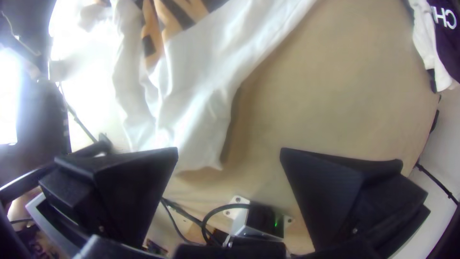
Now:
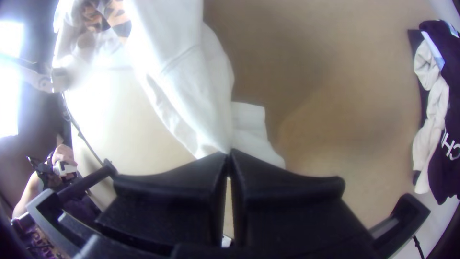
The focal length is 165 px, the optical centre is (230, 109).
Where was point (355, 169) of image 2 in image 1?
[368, 65]
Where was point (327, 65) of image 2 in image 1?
out of view
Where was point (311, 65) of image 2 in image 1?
out of view
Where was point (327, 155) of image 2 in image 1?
[331, 48]
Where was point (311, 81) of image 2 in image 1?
out of view
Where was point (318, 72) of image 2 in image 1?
out of view
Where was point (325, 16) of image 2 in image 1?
out of view
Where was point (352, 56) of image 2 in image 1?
out of view
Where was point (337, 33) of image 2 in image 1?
out of view
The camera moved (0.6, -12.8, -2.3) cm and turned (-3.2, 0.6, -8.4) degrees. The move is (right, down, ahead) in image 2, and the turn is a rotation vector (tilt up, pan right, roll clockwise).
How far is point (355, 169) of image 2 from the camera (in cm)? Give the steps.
Same point in image 1: (368, 65)
Lens distortion: too large to triangulate
Depth ≈ 17.8 cm
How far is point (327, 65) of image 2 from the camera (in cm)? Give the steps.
Same point in image 1: out of view, so can't triangulate
Depth ≈ 16.7 cm
